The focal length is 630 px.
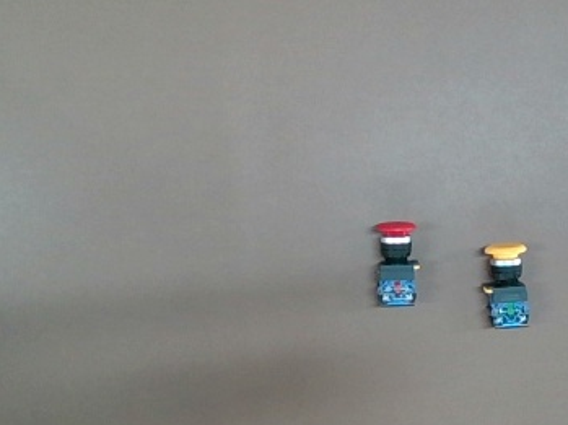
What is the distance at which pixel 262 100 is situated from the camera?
2.021 ft

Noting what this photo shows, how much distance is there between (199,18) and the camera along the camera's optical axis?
62.2 cm

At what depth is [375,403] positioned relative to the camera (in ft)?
1.996

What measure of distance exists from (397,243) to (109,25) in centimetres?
34.4

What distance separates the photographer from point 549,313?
58.3cm

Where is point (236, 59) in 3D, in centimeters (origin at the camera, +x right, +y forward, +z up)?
(-4.3, 61.8, 14.5)

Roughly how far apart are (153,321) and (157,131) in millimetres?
186

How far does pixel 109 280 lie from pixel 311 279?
0.199m

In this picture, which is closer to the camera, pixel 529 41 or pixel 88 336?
pixel 529 41

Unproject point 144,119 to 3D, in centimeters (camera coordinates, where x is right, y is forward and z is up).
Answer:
(-13.2, 63.2, 8.8)

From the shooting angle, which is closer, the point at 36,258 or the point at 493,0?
the point at 493,0

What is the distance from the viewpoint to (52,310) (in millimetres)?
650

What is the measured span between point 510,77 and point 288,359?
346mm

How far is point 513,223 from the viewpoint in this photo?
586mm

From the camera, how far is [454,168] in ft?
1.943

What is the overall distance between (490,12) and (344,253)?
0.876 feet

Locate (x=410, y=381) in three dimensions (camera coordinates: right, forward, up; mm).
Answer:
(125, 603, -167)

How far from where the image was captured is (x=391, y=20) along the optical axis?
0.597 m

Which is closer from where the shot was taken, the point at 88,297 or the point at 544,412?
the point at 544,412

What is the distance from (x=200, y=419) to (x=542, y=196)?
40.2 cm

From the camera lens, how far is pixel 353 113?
0.604 metres
